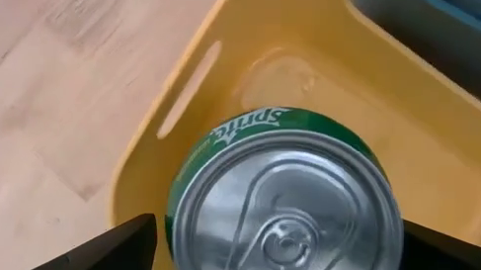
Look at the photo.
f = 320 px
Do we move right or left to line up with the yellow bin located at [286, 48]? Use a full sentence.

Aligning the TCP with the yellow bin requires a shift to the right.

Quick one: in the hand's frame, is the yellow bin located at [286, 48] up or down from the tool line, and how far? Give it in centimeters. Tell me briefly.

The gripper should go 6.0 cm up.

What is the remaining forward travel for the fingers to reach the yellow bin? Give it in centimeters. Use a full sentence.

To be level with the yellow bin, the gripper must still advance 10.5 cm.

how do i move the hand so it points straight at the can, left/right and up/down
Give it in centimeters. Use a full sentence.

Before approaching the can, the arm must first move 0.2 cm to the right and 1.7 cm up.

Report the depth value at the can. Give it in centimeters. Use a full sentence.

The can has a depth from the camera of 8.0 cm.

